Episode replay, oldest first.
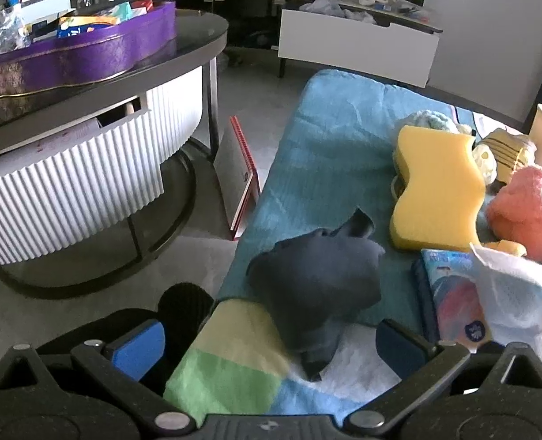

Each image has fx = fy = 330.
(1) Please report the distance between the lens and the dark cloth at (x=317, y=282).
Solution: 15.6 cm
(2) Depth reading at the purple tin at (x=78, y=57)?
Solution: 26.4 cm
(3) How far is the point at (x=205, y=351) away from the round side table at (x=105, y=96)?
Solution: 29.1 cm
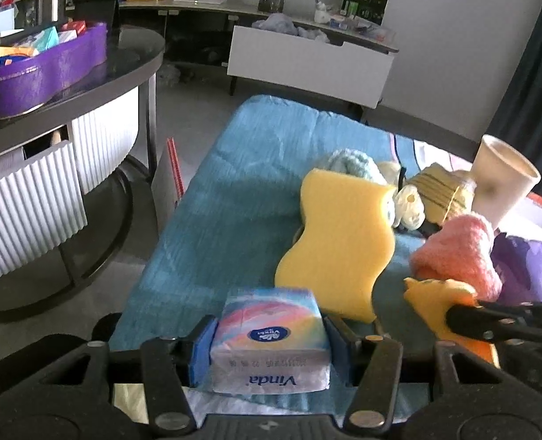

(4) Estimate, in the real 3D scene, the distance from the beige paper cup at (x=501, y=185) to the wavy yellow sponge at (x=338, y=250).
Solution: 23.2 cm
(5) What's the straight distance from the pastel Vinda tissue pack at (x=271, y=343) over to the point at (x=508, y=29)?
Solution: 183.1 cm
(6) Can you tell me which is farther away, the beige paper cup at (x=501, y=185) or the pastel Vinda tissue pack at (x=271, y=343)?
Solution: the beige paper cup
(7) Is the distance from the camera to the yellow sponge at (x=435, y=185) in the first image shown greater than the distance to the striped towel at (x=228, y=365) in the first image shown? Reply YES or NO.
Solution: YES
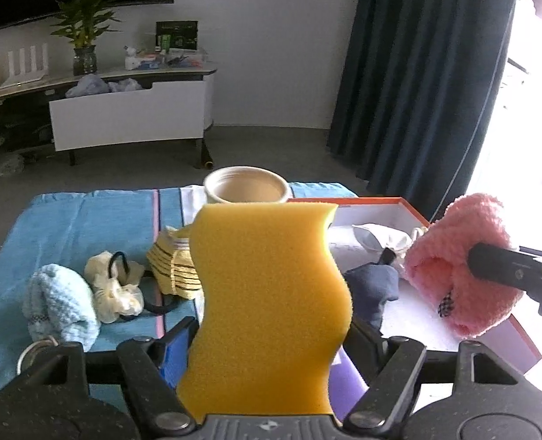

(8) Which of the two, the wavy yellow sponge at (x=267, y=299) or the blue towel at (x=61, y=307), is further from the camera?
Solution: the blue towel
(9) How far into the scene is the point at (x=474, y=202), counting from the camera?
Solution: 16.8 cm
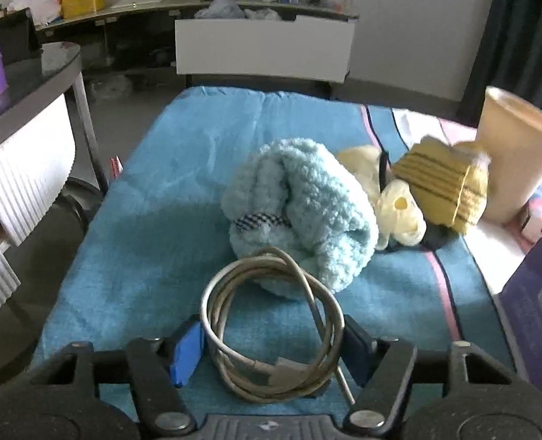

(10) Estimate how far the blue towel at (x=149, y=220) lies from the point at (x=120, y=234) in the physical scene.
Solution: 2.2 cm
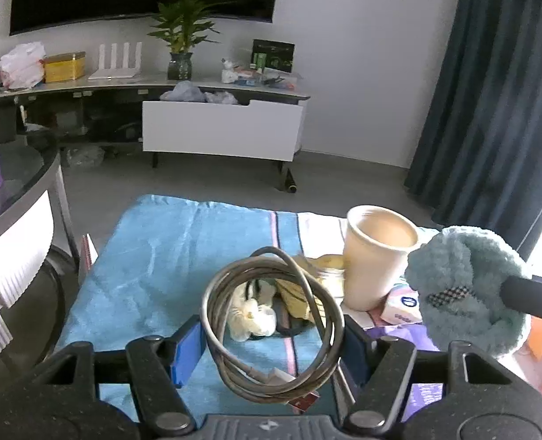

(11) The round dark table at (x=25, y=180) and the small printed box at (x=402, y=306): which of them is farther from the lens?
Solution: the round dark table
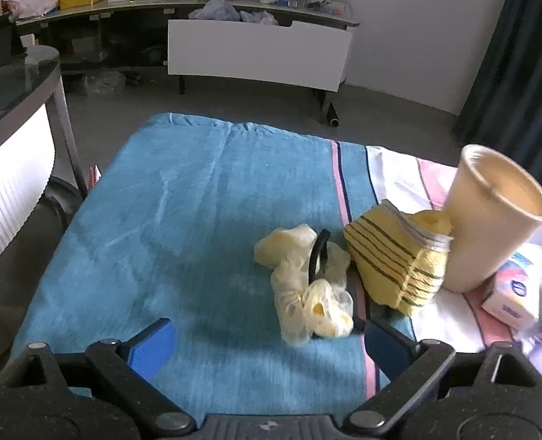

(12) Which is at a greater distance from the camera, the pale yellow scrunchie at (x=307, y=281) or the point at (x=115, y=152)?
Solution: the point at (x=115, y=152)
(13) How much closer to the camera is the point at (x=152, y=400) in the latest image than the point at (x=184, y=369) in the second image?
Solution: 2.6 cm
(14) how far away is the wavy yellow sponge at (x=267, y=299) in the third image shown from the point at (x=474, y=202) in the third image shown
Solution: 13.6 cm
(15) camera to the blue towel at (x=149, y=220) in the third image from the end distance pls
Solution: 20.8 cm
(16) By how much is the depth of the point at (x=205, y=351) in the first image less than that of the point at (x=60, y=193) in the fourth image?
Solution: 56.8 cm
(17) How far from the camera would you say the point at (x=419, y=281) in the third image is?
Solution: 18.9 cm
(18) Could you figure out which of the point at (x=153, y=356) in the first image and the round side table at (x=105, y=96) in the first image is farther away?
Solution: the round side table at (x=105, y=96) in the first image
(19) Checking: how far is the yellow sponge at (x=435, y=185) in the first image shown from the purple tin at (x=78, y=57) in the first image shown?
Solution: 34.9 cm
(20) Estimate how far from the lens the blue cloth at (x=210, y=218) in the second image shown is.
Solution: 26.8 cm
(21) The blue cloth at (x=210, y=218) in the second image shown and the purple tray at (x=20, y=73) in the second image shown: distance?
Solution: 24.6 cm
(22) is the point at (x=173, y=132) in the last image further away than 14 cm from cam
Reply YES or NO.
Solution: YES
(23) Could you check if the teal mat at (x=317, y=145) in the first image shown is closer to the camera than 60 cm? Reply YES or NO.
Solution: YES
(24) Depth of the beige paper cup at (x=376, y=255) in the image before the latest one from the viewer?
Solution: 31.1 cm
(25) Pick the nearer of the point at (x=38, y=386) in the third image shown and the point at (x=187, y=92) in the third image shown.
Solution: the point at (x=38, y=386) in the third image shown
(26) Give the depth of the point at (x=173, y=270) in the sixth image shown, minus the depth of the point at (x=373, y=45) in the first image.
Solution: -80.5 cm
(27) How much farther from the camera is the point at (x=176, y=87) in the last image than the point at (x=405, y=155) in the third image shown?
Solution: 17.5 cm
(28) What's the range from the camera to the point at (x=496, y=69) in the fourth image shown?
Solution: 105.3 cm
